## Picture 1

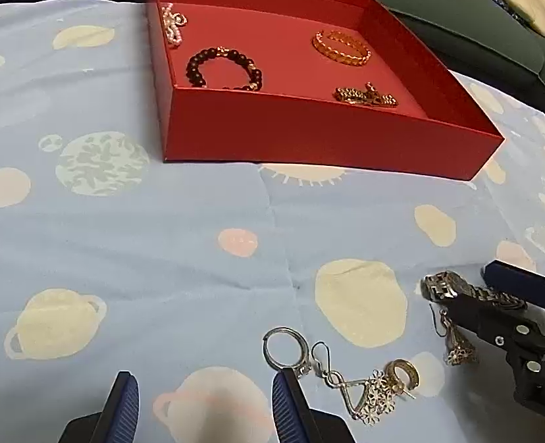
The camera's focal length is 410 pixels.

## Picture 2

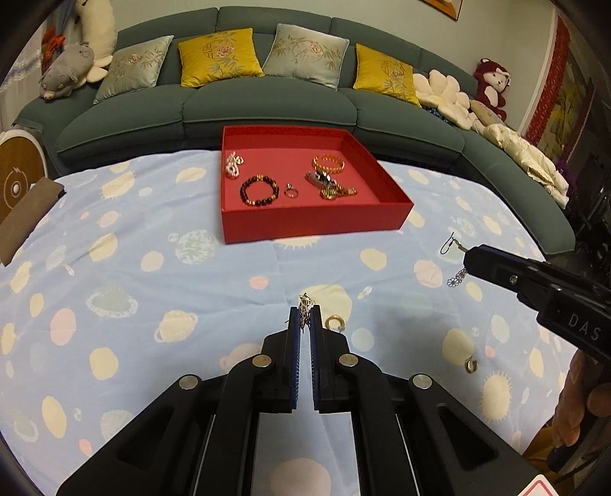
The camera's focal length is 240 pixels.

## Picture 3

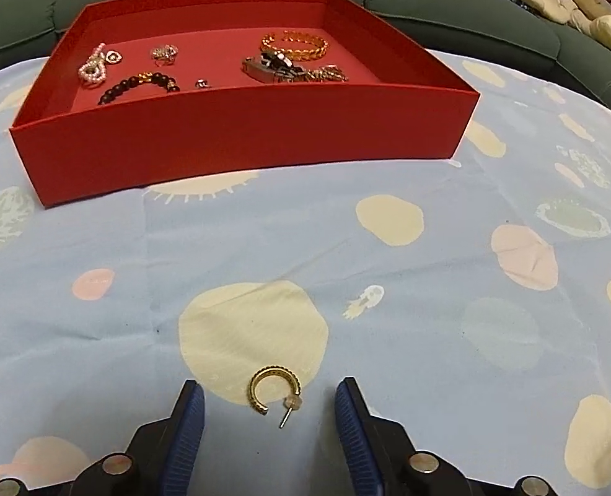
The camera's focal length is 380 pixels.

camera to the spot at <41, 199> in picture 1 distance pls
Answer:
18.3cm
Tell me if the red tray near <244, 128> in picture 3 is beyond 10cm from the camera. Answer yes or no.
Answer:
yes
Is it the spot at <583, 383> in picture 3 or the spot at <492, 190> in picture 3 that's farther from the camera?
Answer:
the spot at <492, 190> in picture 3
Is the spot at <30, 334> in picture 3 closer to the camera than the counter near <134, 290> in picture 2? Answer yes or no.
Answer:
yes
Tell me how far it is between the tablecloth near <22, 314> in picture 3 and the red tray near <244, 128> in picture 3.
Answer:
12.9cm
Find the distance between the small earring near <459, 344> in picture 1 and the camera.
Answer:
20.3cm
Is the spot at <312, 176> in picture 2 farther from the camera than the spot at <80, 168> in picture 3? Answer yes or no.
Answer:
yes
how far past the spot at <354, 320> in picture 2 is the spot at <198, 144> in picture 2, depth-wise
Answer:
60.2cm
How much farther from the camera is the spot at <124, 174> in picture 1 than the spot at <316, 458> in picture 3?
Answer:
9.7cm
